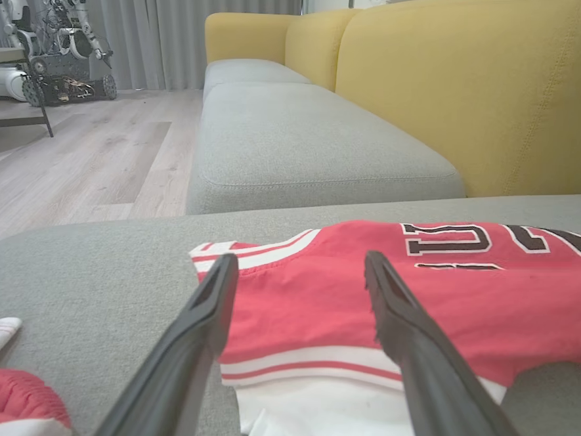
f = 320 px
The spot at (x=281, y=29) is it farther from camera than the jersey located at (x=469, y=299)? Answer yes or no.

Yes.

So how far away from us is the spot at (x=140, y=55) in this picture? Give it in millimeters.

3186 mm.

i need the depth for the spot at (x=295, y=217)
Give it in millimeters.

392 mm.

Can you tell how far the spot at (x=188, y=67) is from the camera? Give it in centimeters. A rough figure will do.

332 cm.

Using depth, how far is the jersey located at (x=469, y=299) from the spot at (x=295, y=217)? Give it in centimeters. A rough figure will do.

24 cm.

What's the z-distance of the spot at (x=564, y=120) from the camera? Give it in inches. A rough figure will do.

22 in.

